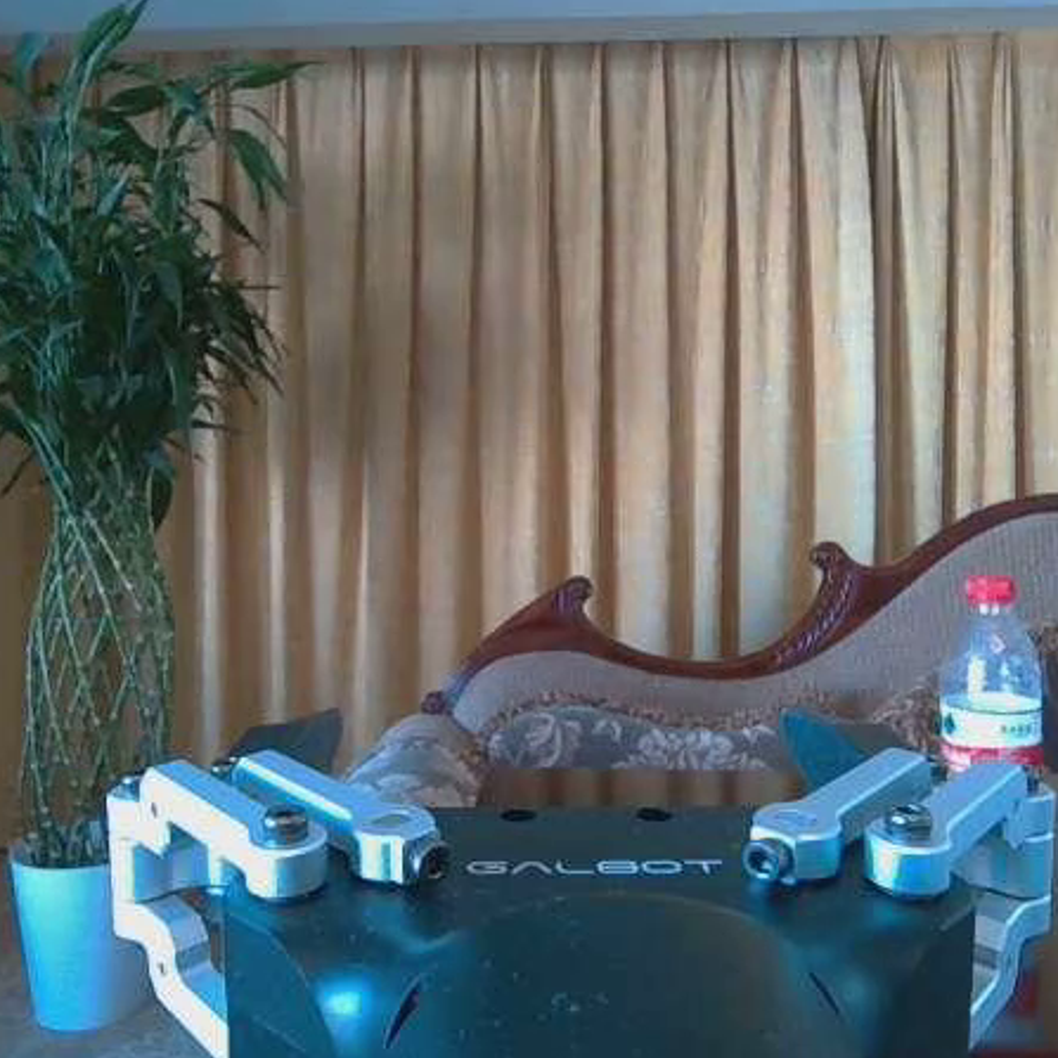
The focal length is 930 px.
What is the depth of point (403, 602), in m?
2.650
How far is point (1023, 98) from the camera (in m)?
2.562
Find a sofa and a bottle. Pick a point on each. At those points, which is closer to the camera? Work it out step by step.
Sofa: pixel (801, 689), depth ≈ 195.3 cm
Bottle: pixel (990, 675), depth ≈ 64.2 cm
Compare the depths: 64.2 < 195.3
Answer: bottle
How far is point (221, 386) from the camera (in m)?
2.557
